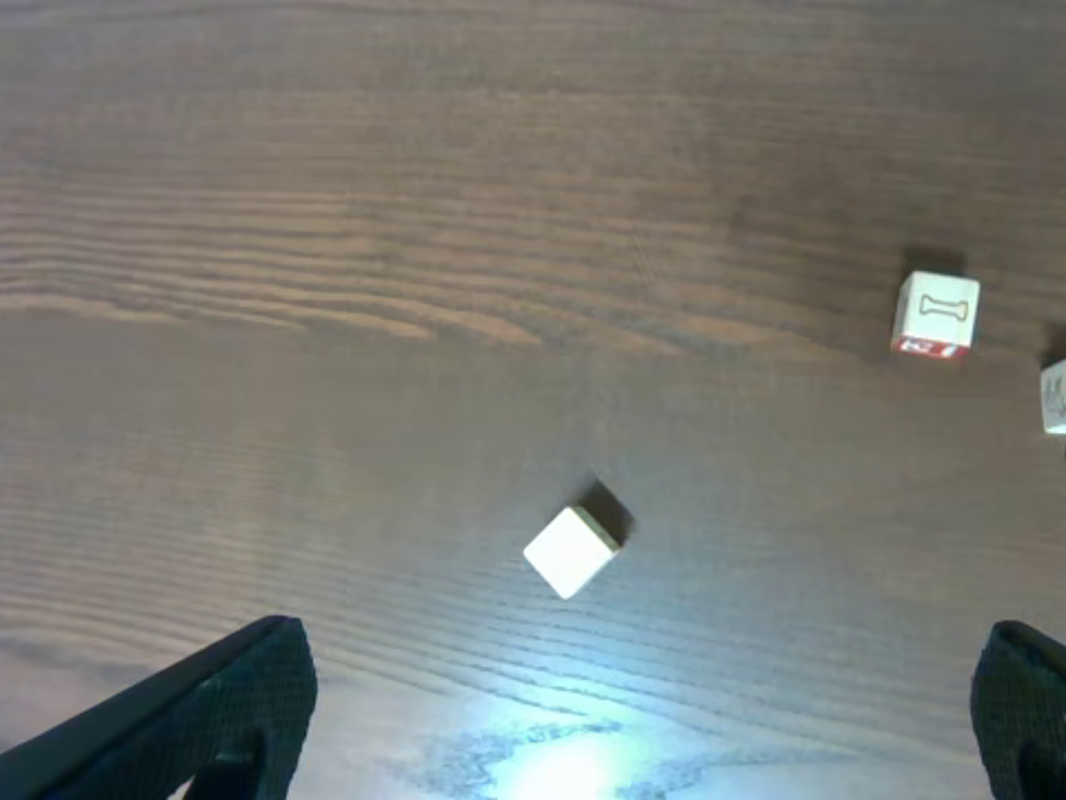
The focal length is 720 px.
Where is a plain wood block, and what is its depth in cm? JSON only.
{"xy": [574, 547], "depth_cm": 32.8}
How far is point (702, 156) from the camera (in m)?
0.38
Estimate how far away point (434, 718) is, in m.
0.36
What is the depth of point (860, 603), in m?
0.33
